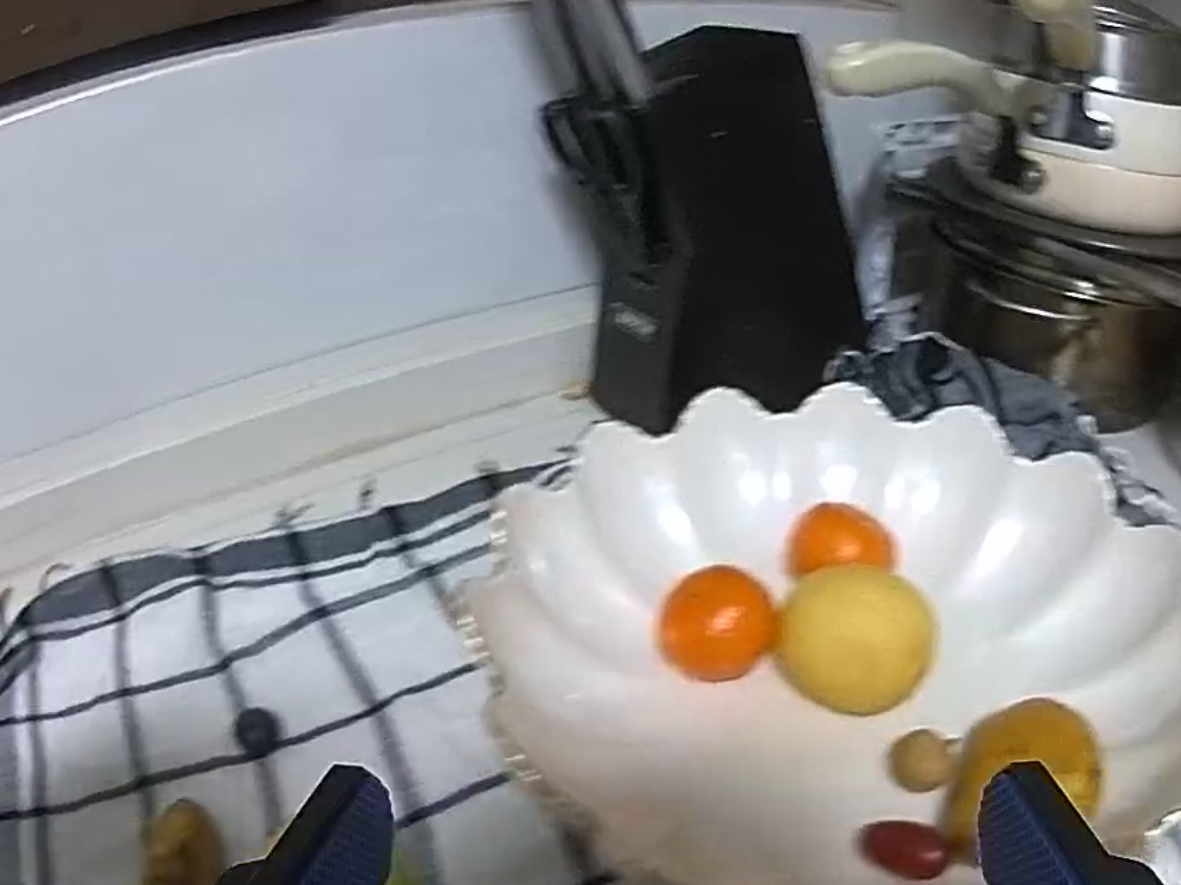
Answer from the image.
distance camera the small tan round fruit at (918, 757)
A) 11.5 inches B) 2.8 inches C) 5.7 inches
A)
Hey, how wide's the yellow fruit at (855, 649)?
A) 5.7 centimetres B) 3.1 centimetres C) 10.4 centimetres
A)
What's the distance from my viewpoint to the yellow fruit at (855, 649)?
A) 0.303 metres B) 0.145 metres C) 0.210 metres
A)
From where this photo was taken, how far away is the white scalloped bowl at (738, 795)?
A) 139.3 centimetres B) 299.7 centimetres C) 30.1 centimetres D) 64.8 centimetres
C)
